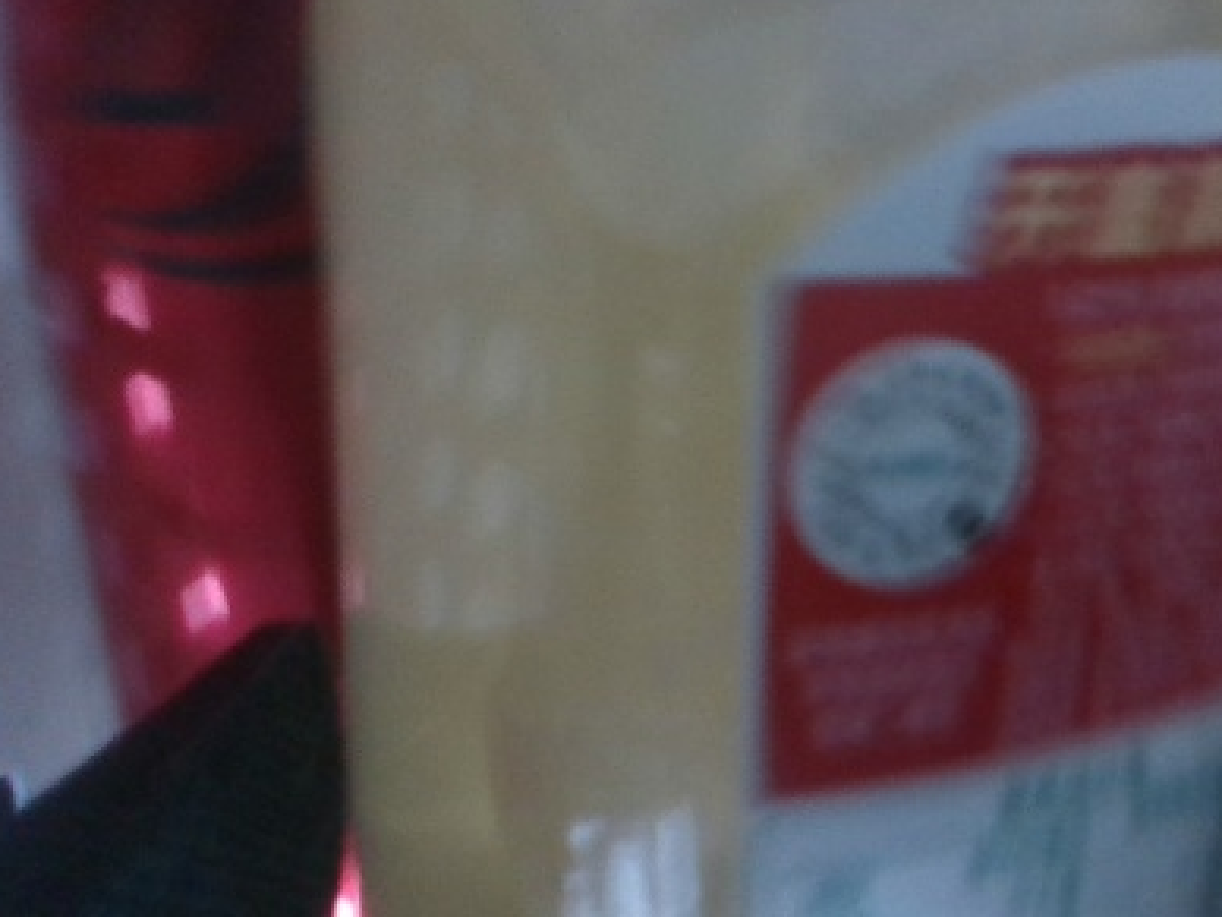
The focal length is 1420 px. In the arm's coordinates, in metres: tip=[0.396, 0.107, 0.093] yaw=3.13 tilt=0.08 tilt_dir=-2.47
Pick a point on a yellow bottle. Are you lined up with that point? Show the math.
Yellow bottle: at (722, 17)
Going straight down, the gripper lands at: (788, 719)
Offset right in the image ≈ -0.002 m
Offset up in the image ≈ 0.054 m
Image right, in the arm's axes = (cos(yaw), sin(yaw)) = (cos(3.13), sin(3.13)) = (-1.000, 0.012)
Image up, in the arm's axes = (-sin(yaw), cos(yaw)) = (-0.012, -1.000)
Move = offset right · image right + offset up · image up = -0.002 · (-1.000, 0.012) + 0.054 · (-0.012, -1.000) = (0.001, -0.054) m
Target = tip + move = (0.396, 0.107) + (0.001, -0.054) = (0.397, 0.053) m
Length of the move = √(0.001² + (-0.054)²) = 0.054 m
Lined up (within 0.02 m)? 0.054 ≥ 0.02, so no
